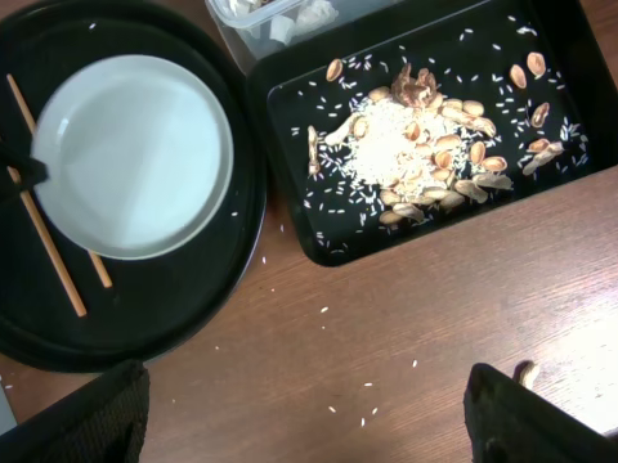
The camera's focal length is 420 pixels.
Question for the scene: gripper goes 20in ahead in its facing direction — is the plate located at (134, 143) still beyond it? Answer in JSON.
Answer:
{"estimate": false}
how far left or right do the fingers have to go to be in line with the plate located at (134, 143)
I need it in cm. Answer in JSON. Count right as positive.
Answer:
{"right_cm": -16.6}
